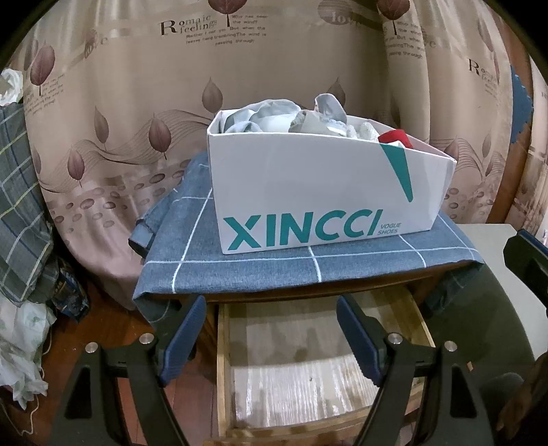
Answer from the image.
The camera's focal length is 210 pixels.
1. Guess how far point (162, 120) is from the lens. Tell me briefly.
Looks like 15.9 inches.
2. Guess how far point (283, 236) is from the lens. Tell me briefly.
Looks like 7.9 inches.
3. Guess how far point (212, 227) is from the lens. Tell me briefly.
Looks like 9.3 inches.
